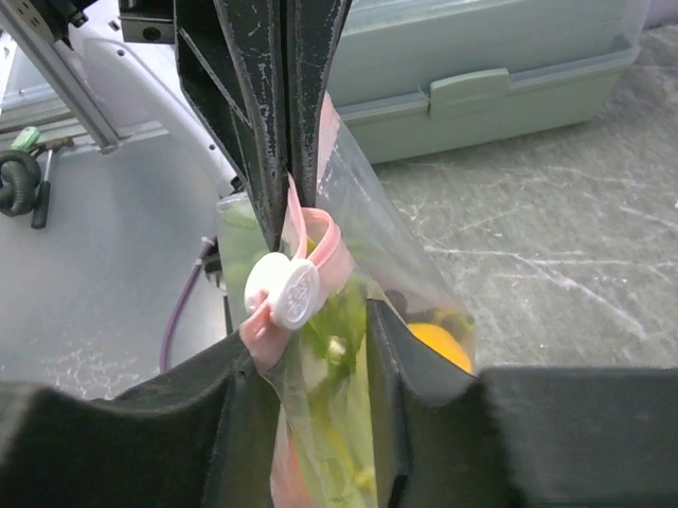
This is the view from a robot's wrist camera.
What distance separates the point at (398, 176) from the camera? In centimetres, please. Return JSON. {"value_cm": 61.8}
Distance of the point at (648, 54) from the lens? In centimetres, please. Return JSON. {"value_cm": 68.4}
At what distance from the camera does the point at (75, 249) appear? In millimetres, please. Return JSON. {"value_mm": 620}
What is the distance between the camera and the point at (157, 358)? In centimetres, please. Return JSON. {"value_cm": 52.2}
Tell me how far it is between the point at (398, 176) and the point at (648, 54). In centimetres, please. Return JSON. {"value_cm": 44.4}
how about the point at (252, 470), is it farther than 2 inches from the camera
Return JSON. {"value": true}
